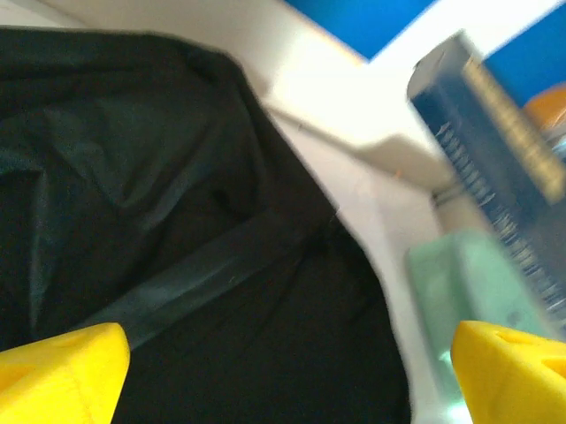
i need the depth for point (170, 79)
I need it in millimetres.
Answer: Roughly 307 mm.
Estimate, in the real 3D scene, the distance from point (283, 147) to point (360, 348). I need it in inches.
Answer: Roughly 8.4 in.
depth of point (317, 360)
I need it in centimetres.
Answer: Roughly 30.1 cm.
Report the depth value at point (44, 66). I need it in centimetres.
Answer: Roughly 24.6 cm.
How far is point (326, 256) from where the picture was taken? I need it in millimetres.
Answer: Roughly 360 mm.
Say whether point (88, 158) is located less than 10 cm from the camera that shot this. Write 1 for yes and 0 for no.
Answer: 0
